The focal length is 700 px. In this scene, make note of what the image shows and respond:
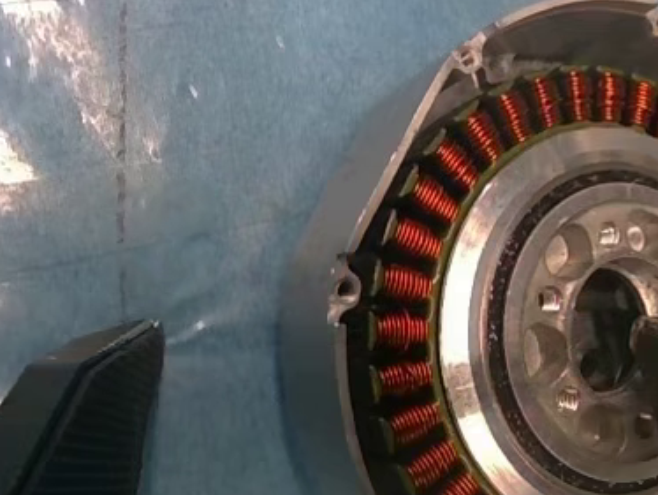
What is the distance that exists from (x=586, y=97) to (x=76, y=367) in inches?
3.29

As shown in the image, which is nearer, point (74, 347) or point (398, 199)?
point (74, 347)

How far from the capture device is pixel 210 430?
11.1 cm

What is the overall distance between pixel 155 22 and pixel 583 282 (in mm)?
78

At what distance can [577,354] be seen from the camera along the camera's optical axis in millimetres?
108

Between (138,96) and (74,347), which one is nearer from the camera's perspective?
(74,347)

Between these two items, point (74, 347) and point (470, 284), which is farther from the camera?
point (470, 284)

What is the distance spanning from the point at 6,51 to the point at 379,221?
60 mm

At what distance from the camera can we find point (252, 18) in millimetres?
119

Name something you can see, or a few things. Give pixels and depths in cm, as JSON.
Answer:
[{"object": "matt metal motor housing", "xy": [563, 353], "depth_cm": 10.8}]

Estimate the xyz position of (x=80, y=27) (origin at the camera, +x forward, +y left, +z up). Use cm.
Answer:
(10.7, 3.8, 3.4)

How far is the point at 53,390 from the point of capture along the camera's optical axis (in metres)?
0.07

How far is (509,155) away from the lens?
10.5cm

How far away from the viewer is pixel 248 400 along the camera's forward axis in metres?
0.11

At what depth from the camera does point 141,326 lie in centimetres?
9.2

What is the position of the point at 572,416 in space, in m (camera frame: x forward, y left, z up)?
(0.107, -0.037, -0.026)

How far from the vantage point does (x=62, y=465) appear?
6.6 cm

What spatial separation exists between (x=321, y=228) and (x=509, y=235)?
0.094 ft
